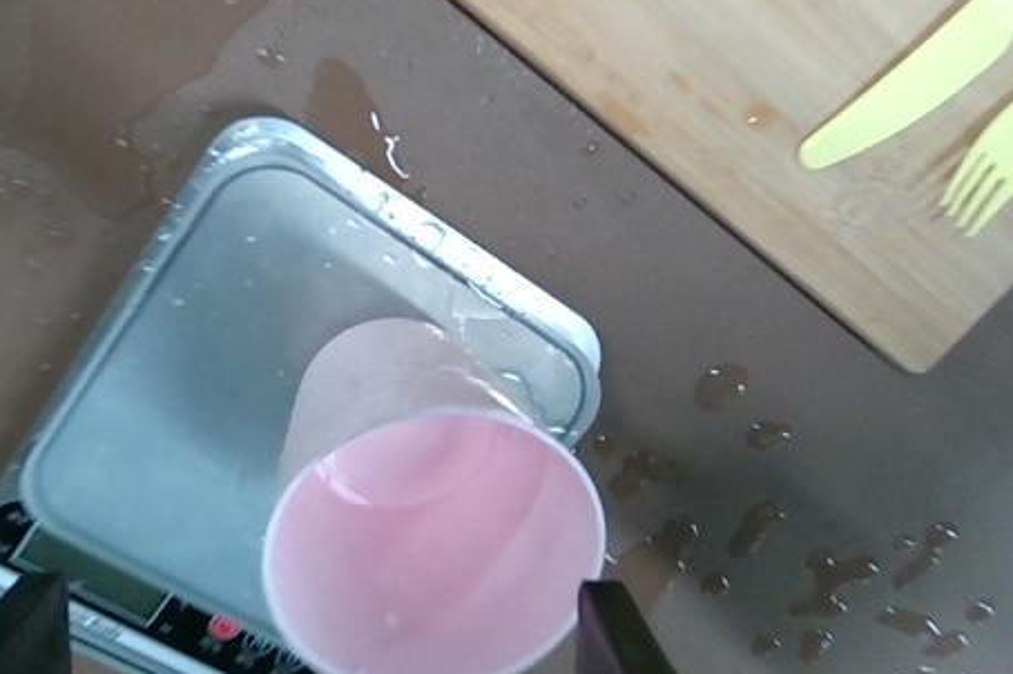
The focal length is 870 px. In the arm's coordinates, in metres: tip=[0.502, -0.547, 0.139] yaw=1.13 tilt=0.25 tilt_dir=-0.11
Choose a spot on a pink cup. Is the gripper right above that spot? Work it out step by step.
Pink cup: pixel (429, 550)
Spot straight below the gripper: (314, 346)
Offset right in the image: about 0.031 m
Offset up in the image: about -0.038 m
Image right, in the arm's axes = (cos(yaw), sin(yaw)) = (cos(1.13), sin(1.13)) = (0.427, 0.904)
Image up, in the arm's axes = (-sin(yaw), cos(yaw)) = (-0.904, 0.427)
Move = offset right * image right + offset up * image up = 0.031 * (0.427, 0.904) + (-0.038) * (-0.904, 0.427) = (0.048, 0.012) m
Target = tip + move = (0.502, -0.547) + (0.048, 0.012) = (0.550, -0.535) m
Length of the move = sqrt(0.048^2 + 0.012^2) = 0.049 m
Lined up (within 0.02 m)? 0.049 >= 0.02, so no
